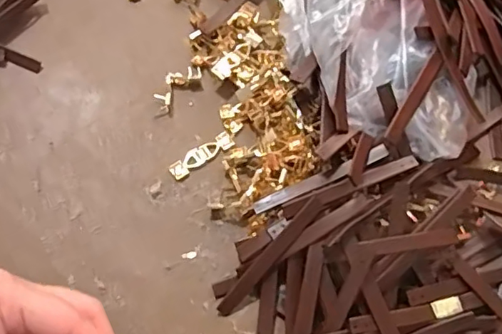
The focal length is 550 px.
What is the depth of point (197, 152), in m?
0.393
